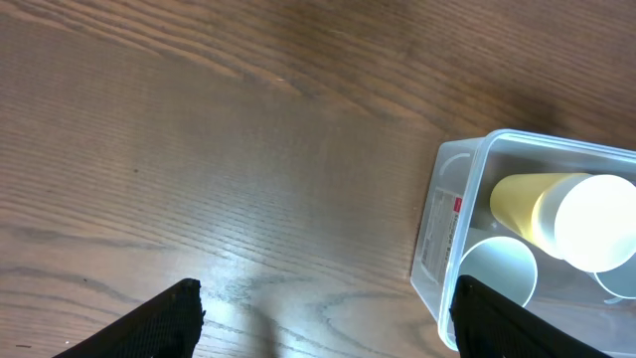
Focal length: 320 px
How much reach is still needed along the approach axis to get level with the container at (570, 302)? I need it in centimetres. 21.0 cm
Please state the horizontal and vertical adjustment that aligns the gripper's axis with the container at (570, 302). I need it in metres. right 0.302 m, down 0.230 m
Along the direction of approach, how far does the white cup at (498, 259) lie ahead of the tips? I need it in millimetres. 153 mm
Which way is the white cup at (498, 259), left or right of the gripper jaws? right
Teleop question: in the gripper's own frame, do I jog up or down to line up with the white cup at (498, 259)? down
